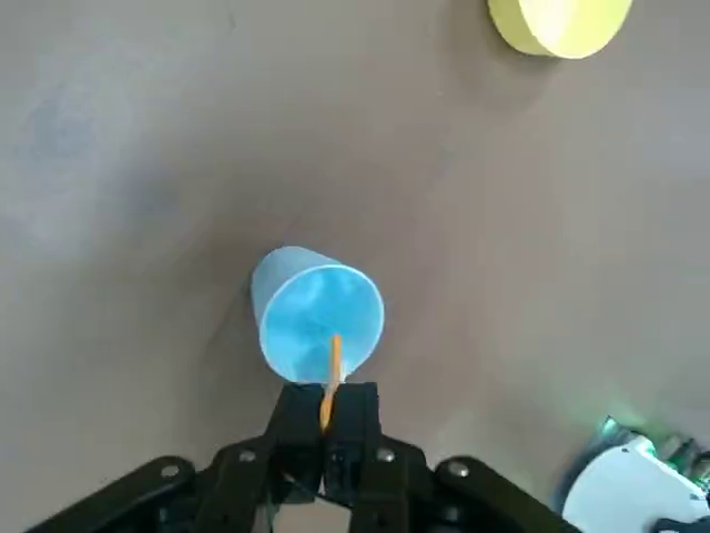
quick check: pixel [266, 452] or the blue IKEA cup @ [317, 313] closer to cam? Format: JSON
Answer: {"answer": "pixel [266, 452]"}
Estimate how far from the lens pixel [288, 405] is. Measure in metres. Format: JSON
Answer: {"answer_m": 0.128}
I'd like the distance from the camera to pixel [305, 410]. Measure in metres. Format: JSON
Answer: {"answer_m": 0.125}
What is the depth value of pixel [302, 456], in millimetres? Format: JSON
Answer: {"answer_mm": 111}
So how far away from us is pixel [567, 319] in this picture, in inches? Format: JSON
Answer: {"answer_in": 18.1}
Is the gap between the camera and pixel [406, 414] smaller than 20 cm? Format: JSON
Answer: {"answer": false}
